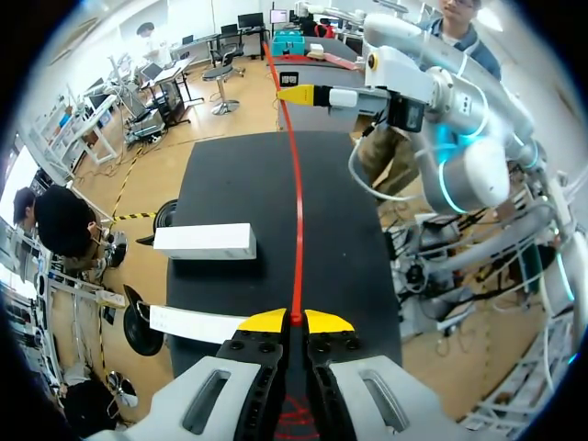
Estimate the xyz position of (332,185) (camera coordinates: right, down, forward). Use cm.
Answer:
(11.6, -14.5, 65.4)

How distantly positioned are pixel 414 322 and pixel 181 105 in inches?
144.24

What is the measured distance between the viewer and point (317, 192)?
63.7 centimetres

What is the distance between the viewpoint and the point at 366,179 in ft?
2.221

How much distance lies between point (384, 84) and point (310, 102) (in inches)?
3.53

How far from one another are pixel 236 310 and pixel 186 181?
1.652ft

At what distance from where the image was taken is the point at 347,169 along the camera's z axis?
68.8 centimetres

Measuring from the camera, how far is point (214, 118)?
1.974m

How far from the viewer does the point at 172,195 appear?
150.3cm

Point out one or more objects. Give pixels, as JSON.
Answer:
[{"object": "red tape", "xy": [299, 212]}]

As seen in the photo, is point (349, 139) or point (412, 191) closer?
point (349, 139)

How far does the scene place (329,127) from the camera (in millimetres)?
1783

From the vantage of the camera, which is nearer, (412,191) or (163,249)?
(163,249)

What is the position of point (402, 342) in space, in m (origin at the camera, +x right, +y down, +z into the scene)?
(0.772, 0.852, 1.104)

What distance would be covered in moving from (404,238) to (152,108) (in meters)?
3.165

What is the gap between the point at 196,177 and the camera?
2.110 ft

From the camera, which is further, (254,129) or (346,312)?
(254,129)

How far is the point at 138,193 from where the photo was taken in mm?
1505
